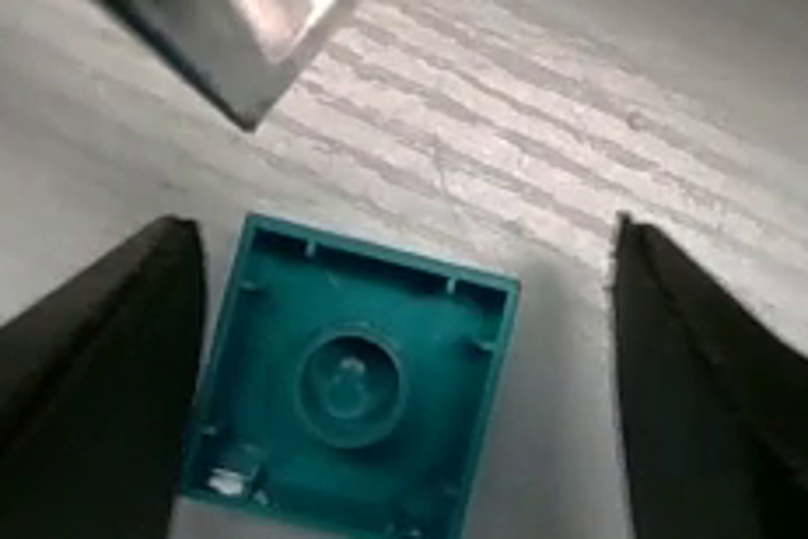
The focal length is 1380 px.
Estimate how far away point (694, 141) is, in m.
0.180
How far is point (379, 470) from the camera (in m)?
0.153
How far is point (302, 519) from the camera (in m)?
0.152
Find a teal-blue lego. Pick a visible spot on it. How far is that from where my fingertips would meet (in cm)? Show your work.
Where the fingertips would meet: at (404, 257), depth: about 14.9 cm
Teal-blue lego: at (358, 348), depth: about 15.4 cm
Ahead = object depth - fingertip depth = 15.4 - 14.9 = 0.5 cm
Right of the fingertips: about -0.5 cm
Down from the fingertips: about 1.1 cm
Distance = sqrt(ahead^2 + right^2 + down^2) = sqrt(0.5^2 + (-0.5)^2 + 1.1^2) = 1.3 cm
